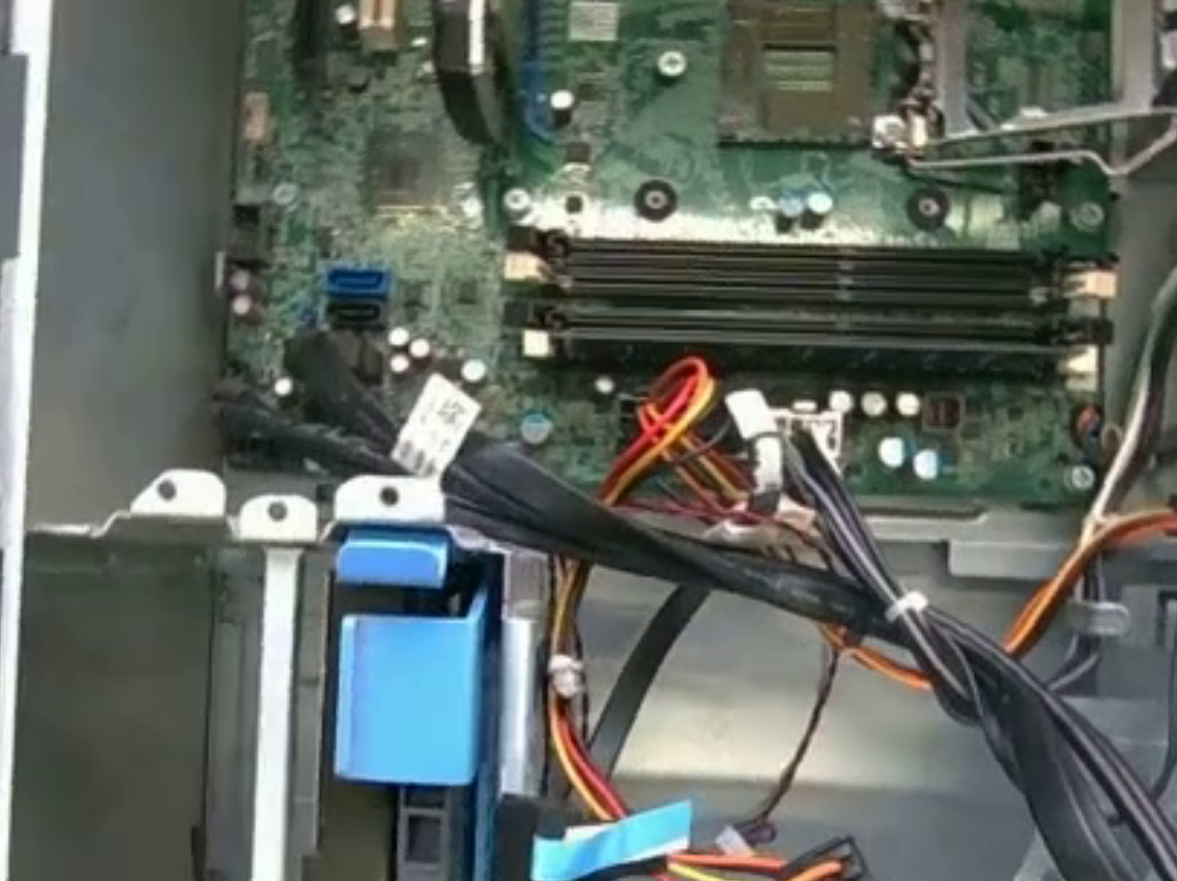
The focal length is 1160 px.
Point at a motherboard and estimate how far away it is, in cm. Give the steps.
Location: (601, 108)
Edges: (239, 132), (1116, 173)
Apparent size = sqrt((1116 - 239)^2 + (173 - 132)^2) = 878 px
True size: about 24.2 cm
Depth = focal length * true size / apparent size = 1160 * 24.2 / 878 = 32.0 cm
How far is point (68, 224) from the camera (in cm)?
22.6
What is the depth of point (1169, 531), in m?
0.277
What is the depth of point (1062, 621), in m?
0.298
